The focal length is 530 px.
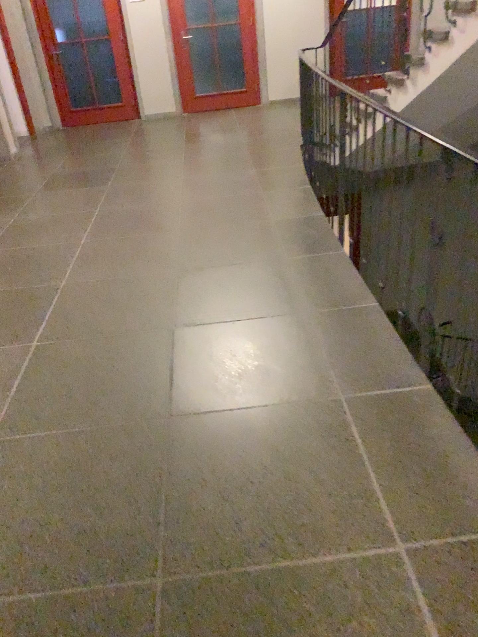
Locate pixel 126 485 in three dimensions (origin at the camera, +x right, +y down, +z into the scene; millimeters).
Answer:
(-376, 589, 1793)

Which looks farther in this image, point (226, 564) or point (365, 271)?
point (365, 271)

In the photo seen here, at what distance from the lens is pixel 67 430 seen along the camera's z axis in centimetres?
206

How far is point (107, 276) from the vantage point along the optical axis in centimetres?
325

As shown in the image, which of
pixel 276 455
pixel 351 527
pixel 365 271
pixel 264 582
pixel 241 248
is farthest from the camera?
pixel 241 248

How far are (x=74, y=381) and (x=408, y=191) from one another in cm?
164

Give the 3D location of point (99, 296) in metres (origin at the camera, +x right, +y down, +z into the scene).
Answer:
(-0.79, -0.09, 3.02)

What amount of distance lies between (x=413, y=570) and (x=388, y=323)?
4.14 ft

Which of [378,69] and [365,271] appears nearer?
[365,271]

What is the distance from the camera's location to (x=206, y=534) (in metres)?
1.60

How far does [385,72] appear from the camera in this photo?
4.04m

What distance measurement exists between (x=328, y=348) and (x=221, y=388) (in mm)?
527

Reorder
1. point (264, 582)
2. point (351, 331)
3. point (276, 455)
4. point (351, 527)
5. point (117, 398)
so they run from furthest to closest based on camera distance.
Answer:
point (351, 331) → point (117, 398) → point (276, 455) → point (351, 527) → point (264, 582)

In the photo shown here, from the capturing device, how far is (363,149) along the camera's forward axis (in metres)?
2.70

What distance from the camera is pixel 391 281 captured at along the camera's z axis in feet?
8.16

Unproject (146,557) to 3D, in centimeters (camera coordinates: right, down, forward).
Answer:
(-27, 72, 155)

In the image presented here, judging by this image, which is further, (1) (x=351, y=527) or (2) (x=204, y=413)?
(2) (x=204, y=413)

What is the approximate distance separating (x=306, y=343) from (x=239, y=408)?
52 cm

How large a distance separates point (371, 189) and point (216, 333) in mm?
1079

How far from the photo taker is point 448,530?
1.53 metres

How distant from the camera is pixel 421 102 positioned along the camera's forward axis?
12.0ft

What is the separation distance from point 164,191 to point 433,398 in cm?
330

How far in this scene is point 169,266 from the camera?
10.8 feet
